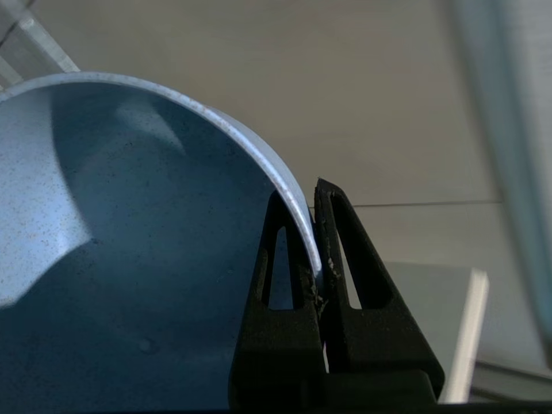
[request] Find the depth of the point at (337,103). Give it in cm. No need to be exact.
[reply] 31 cm.
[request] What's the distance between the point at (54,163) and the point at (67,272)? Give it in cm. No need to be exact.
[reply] 5 cm.
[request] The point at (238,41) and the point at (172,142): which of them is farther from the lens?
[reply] The point at (238,41).
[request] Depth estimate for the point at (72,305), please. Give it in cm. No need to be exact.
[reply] 16 cm.
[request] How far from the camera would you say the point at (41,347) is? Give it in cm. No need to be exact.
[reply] 15 cm.
